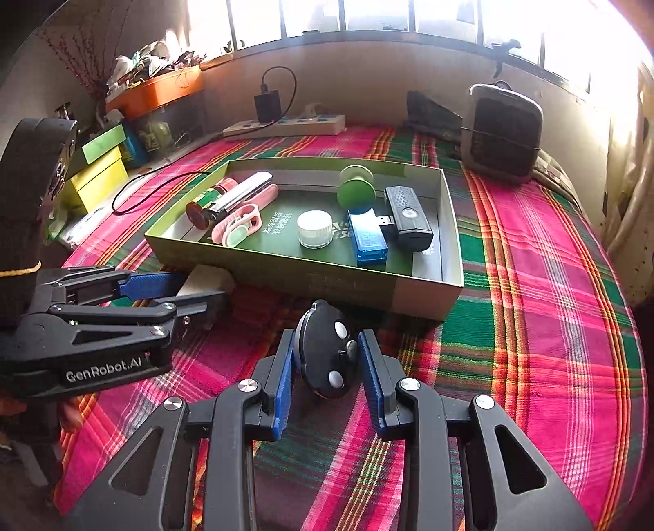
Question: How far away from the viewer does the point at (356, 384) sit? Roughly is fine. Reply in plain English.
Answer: Roughly 125 mm.

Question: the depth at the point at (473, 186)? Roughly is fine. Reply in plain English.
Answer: Its depth is about 261 mm.

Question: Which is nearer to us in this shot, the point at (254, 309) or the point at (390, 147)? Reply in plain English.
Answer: It's the point at (254, 309).

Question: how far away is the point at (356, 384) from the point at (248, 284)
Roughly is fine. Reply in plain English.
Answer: About 100 mm.

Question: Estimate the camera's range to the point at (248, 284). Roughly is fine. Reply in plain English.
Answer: Somewhere near 173 mm.

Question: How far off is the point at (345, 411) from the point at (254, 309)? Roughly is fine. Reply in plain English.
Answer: 88 mm

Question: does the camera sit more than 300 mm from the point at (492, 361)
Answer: nope

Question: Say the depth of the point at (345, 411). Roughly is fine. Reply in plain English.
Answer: It's about 116 mm away.

